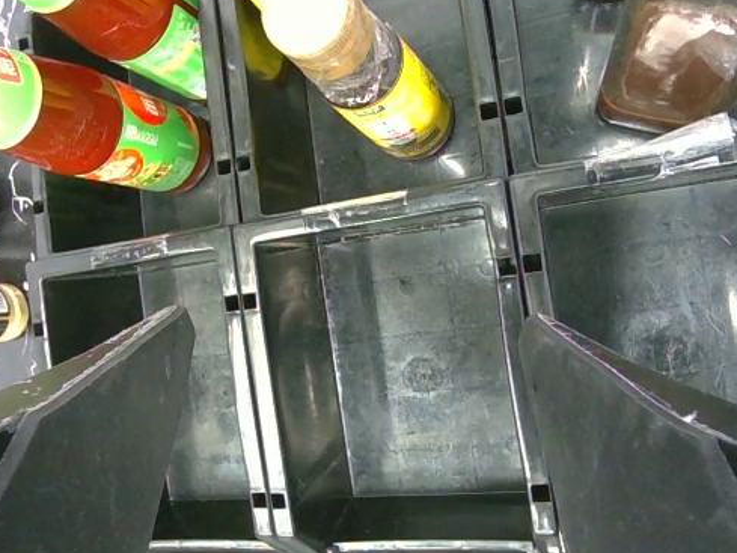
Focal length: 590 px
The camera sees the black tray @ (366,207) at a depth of 244 mm.
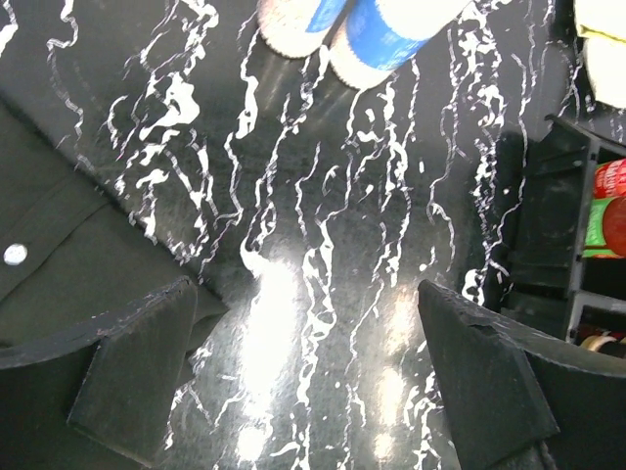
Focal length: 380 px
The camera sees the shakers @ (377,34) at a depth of 269 mm.
